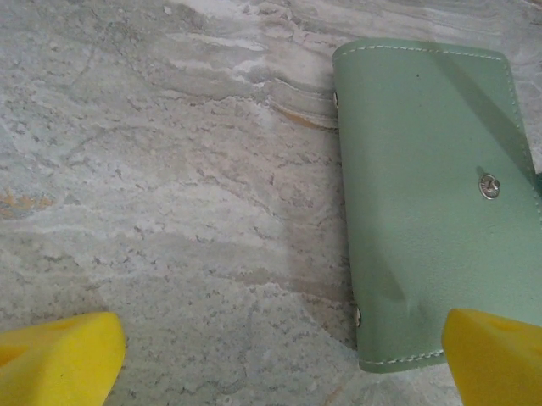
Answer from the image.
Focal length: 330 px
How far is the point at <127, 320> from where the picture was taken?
Around 3.8 inches.

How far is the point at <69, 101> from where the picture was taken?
Around 4.0 inches.

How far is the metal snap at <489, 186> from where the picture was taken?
Around 4.4 inches.

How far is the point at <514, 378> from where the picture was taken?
Around 2.6 inches.

